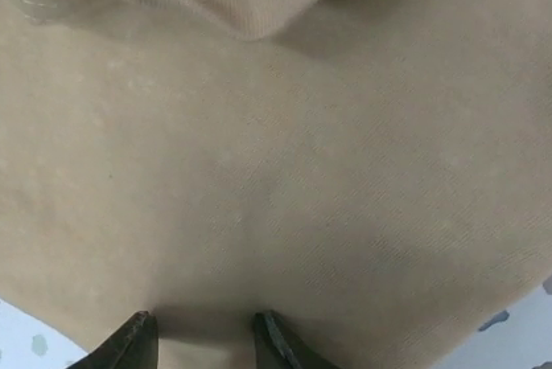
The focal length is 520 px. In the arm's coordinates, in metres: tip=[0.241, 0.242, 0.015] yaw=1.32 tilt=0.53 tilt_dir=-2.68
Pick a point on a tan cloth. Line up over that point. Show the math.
Tan cloth: at (374, 172)
Where the gripper would land: (208, 318)
Gap right in the picture: about 0.040 m
Gap up in the picture: about 0.049 m
Picture right, in the arm's axes = (cos(yaw), sin(yaw)) = (cos(1.32), sin(1.32)) = (0.248, 0.969)
Picture up, in the arm's axes = (-sin(yaw), cos(yaw)) = (-0.969, 0.248)
Move = gap right * picture right + gap up * picture up = 0.040 * (0.248, 0.969) + 0.049 * (-0.969, 0.248) = (-0.038, 0.051) m
New position = tip + move = (0.241, 0.242) + (-0.038, 0.051) = (0.203, 0.293) m
Length of the move = sqrt((-0.038)^2 + 0.051^2) = 0.064 m
Already lined up (within 0.02 m)? 0.064 >= 0.02, so no
